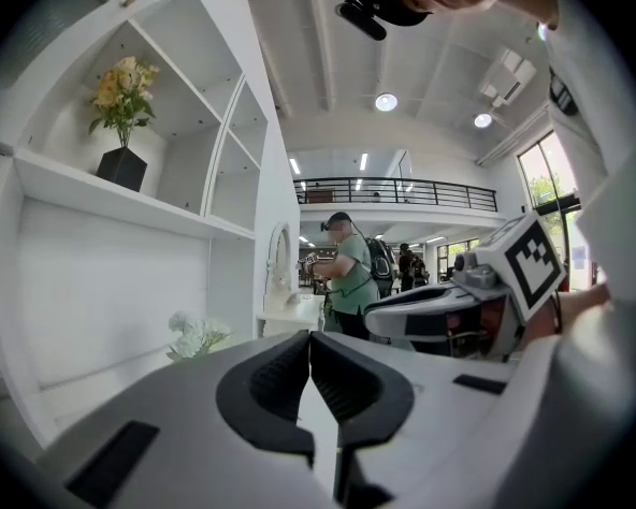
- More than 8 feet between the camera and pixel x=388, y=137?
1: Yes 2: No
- 1
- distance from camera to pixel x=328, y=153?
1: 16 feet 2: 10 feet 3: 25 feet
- 1
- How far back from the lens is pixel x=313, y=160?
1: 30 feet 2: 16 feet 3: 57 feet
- 2
